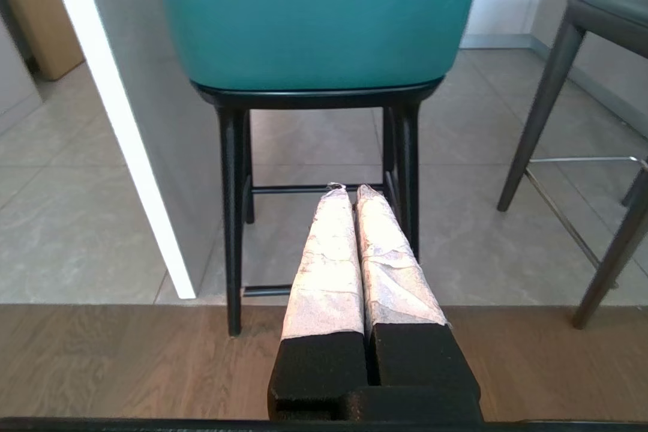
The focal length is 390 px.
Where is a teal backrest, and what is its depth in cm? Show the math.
Position in the image: (253, 44)
Edge pixels: (174, 45), (458, 45)
Size in the image = 458 − 174 = 284 px
Physical size ≈ 35.7 cm
Distance from the camera = focal length × physical size / size in the image = 390 × 35.7 / 284 = 49.0 cm
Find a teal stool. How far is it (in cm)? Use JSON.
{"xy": [277, 54], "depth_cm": 46.0}
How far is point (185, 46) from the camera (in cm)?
47.1
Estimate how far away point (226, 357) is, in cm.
82.6
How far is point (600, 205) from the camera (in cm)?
118.4
